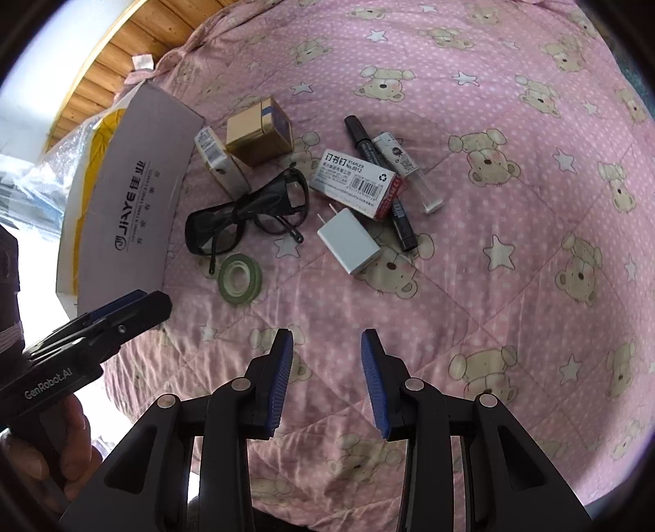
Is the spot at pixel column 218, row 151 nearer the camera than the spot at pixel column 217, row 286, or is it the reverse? the spot at pixel column 218, row 151
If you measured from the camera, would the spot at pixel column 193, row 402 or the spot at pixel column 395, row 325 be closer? the spot at pixel column 193, row 402
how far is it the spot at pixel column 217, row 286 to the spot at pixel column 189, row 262 2.2 inches
